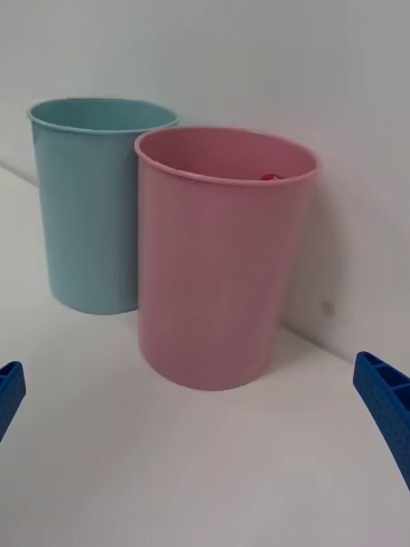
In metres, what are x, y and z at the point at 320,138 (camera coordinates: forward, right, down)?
(0.426, 0.113, -0.132)

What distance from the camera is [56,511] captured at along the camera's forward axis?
0.33 metres

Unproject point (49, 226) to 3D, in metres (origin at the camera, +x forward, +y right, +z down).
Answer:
(0.487, -0.175, -0.052)

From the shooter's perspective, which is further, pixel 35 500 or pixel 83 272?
pixel 83 272

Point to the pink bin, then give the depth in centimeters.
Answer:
(223, 270), 36.8 centimeters

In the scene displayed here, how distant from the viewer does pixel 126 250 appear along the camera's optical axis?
482mm

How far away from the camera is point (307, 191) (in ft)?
1.19

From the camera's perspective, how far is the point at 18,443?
37.0 cm

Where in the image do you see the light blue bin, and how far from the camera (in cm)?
(96, 204), 44.3 cm

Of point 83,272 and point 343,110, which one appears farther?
point 83,272

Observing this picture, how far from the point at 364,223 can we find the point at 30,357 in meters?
0.36

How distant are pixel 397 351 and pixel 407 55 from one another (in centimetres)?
28.0

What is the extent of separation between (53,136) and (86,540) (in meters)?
0.34

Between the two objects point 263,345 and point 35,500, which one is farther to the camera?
point 263,345

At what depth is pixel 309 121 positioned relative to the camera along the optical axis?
427 millimetres

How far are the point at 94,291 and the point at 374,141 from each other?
0.33 metres

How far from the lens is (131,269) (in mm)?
499

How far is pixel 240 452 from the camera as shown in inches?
15.29

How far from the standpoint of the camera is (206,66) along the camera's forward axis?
47.8cm
